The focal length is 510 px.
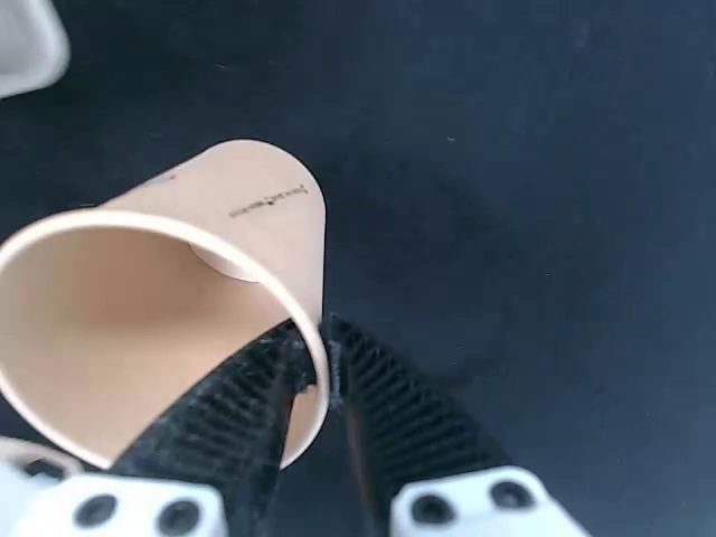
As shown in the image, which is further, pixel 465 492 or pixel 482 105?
pixel 482 105

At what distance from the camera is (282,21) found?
0.233 m

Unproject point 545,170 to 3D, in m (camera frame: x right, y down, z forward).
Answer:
(0.108, -0.051, 0.285)

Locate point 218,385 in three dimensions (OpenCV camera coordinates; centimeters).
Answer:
(-2.7, 2.5, 10.4)

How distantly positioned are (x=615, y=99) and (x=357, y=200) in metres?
0.156

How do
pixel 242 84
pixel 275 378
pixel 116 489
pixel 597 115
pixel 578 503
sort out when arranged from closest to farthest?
pixel 116 489 < pixel 275 378 < pixel 242 84 < pixel 597 115 < pixel 578 503

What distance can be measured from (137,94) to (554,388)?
0.957 ft

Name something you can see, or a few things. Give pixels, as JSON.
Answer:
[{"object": "paper cup", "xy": [246, 213]}]

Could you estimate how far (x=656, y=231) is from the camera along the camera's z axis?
0.312 m

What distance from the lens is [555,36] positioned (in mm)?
265

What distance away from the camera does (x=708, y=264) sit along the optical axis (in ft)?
1.076

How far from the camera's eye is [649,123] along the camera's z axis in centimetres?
29.1

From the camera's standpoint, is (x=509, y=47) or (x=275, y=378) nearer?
(x=275, y=378)

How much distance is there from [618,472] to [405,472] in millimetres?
346

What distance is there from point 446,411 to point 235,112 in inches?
7.31

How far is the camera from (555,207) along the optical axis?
29.3 centimetres

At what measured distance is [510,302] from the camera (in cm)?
30.3

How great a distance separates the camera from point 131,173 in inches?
9.22
